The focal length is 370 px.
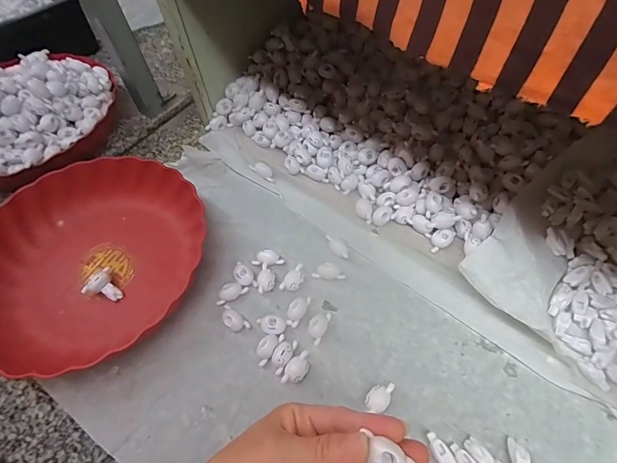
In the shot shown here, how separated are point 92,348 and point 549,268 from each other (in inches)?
17.63

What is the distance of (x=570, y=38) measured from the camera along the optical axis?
174 millimetres

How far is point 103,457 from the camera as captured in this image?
0.314 metres

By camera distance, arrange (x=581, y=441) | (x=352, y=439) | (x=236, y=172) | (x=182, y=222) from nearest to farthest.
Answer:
(x=352, y=439) → (x=581, y=441) → (x=182, y=222) → (x=236, y=172)

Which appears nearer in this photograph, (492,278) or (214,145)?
(492,278)

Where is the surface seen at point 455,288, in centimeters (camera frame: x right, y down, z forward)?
(15.1, 5.8, 37.5)

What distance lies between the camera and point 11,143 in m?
0.444

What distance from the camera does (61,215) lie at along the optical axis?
0.452m

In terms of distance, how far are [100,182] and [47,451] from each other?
286 millimetres

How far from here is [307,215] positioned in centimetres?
43.6

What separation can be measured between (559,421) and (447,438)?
9.6 centimetres

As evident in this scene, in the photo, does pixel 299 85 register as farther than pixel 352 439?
Yes

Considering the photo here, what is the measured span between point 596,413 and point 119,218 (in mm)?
529

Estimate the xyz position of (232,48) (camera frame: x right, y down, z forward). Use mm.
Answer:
(-95, -229, 468)

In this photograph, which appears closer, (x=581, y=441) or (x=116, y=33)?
(x=581, y=441)

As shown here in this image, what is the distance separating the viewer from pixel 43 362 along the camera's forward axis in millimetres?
358

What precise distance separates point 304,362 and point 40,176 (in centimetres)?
37.9

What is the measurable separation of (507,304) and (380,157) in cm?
20.7

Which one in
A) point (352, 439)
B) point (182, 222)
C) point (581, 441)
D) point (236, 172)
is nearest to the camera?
point (352, 439)

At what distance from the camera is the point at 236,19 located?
44.7cm

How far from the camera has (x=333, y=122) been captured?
470 millimetres

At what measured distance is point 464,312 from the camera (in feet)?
1.185

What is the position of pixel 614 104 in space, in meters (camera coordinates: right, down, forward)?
(0.148, -0.061, 0.177)
